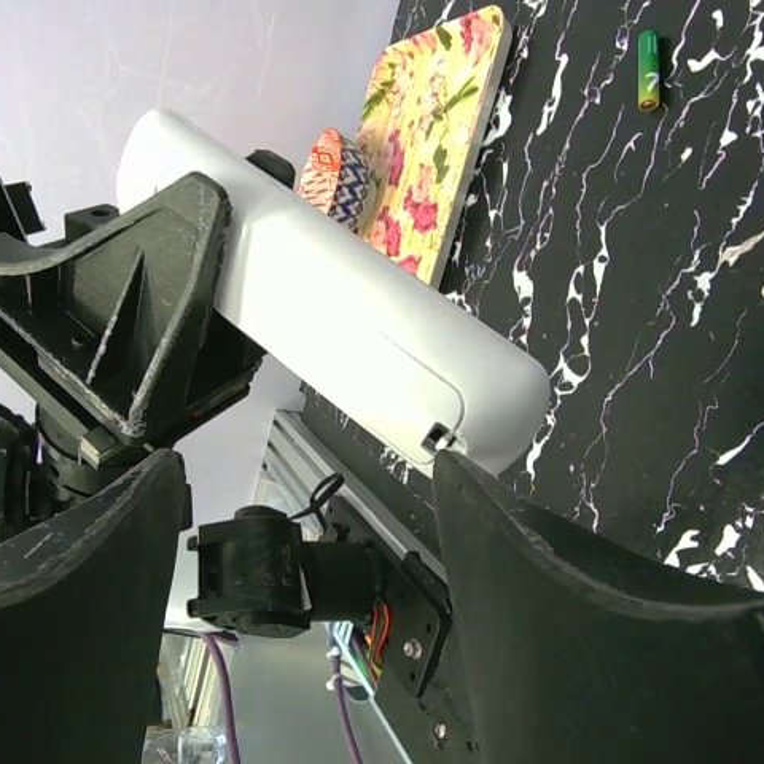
To be level with the green battery, the gripper must still advance 0.26 m.
From the hand's current position, the green battery is to the right.
